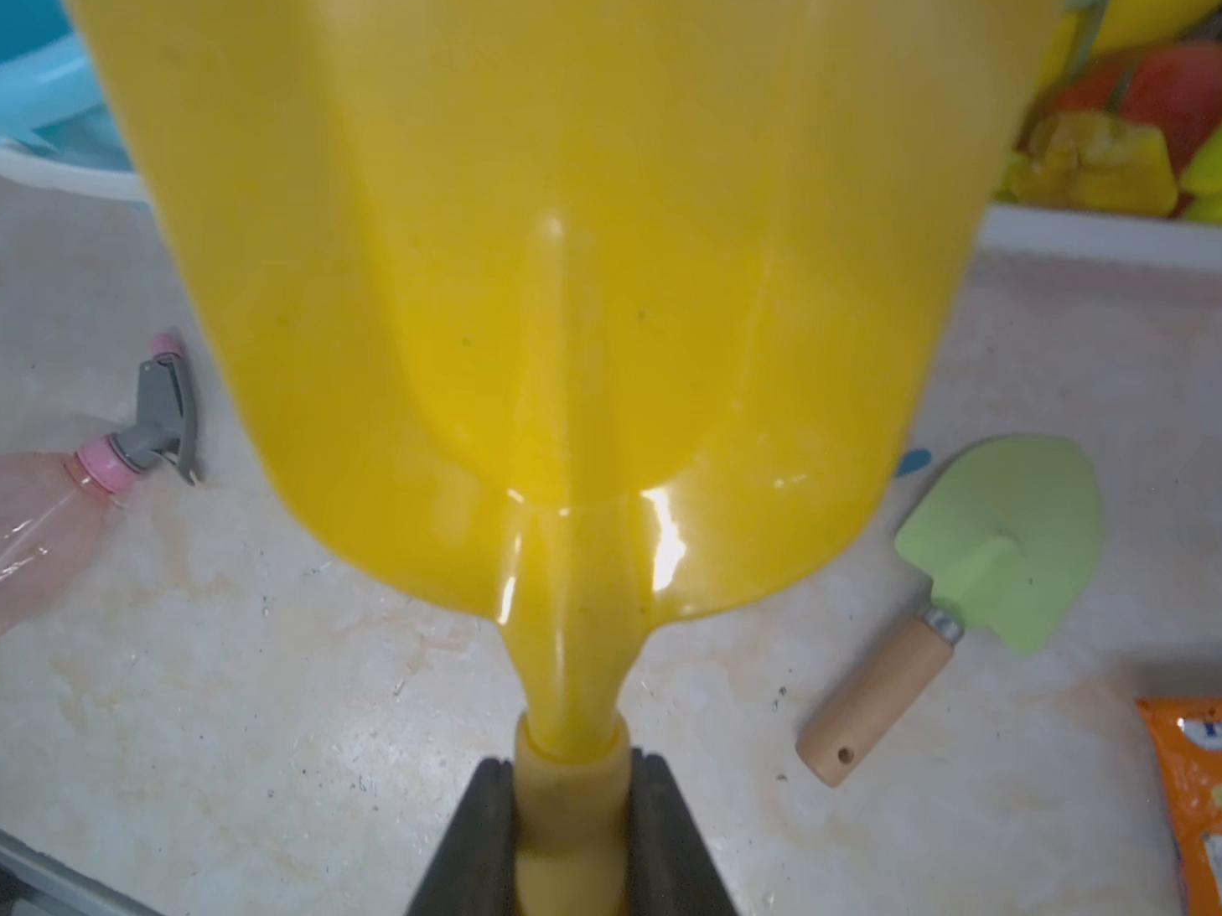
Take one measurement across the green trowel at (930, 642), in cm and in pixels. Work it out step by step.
Real span ≈ 18.9 cm
Endpoints: (827, 784), (1076, 445)
Span in pixels = sqrt((1076 - 827)^2 + (784 - 445)^2) = 421 px
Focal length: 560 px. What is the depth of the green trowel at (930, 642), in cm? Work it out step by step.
Depth = focal length * real span / span in pixels = 560 * 18.9 / 421 = 25.1 cm
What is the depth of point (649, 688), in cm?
28.2
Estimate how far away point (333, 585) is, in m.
0.316
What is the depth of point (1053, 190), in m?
0.203
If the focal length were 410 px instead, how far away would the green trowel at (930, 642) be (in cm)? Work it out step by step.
Depth = focal length * real span / span in pixels = 410 * 18.9 / 421 = 18.4 cm
